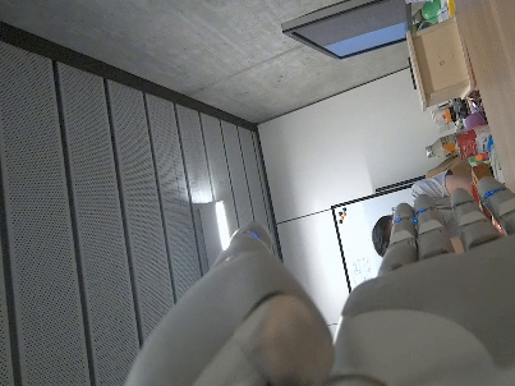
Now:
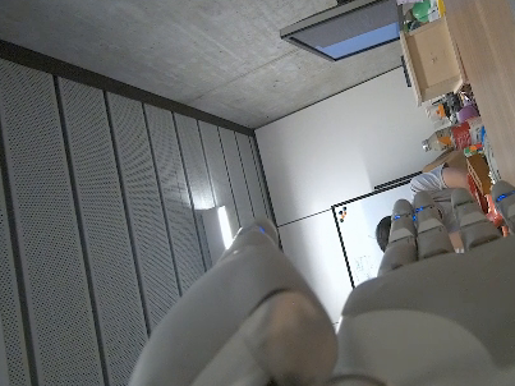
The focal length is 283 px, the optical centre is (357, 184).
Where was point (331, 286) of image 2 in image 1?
[328, 288]
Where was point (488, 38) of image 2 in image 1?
[503, 42]
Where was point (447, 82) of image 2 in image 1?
[455, 87]
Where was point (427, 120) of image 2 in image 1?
[432, 125]
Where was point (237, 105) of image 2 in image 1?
[240, 99]
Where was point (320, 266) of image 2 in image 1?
[317, 266]
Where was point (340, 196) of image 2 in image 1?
[340, 196]
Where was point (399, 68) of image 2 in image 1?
[406, 69]
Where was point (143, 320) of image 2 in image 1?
[134, 320]
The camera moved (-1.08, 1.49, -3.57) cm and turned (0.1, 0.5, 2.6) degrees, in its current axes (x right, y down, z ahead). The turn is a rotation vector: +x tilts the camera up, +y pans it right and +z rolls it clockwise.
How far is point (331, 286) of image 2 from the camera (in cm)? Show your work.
Match in image 1: (328, 288)
Lens distortion: small, but non-square pixels can throw off triangulation
Estimated depth ≈ 241.2 cm
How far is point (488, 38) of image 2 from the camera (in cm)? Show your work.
Match in image 1: (503, 42)
Lens distortion: small, but non-square pixels can throw off triangulation
Estimated depth ≈ 37.4 cm
